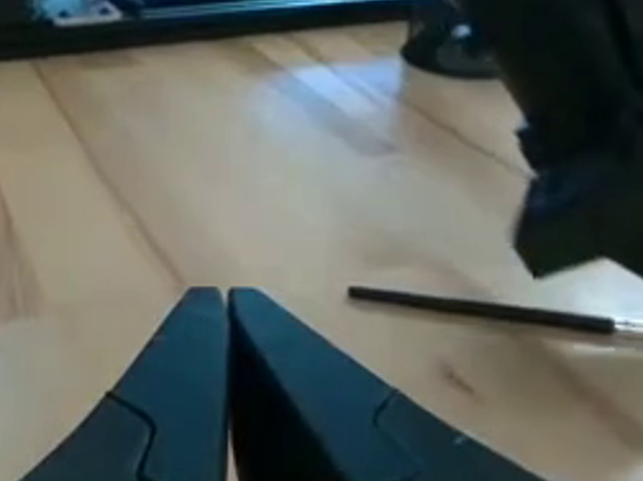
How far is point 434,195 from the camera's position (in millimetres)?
440

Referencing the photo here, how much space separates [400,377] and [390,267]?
0.072 meters

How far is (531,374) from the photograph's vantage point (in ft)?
1.083

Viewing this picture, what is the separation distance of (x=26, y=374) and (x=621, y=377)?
0.714ft

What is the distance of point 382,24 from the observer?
67.7 centimetres

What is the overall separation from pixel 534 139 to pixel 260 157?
17.4 cm

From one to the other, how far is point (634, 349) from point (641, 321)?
0.059 feet

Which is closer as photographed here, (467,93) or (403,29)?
(467,93)

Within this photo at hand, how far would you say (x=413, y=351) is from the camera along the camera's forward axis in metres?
0.331

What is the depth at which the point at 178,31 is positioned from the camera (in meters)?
0.590

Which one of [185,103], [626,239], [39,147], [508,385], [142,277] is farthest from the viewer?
[185,103]

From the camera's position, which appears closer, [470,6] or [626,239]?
[626,239]

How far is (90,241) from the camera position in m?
0.364

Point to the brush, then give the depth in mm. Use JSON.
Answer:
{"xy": [536, 315], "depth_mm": 357}

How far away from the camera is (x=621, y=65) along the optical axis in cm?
29.6

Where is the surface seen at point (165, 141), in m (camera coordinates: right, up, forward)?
(-0.087, 0.055, 0.456)

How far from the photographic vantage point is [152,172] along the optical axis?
42.5 centimetres

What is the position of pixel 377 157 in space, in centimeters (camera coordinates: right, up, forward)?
(2.9, 4.6, 47.0)
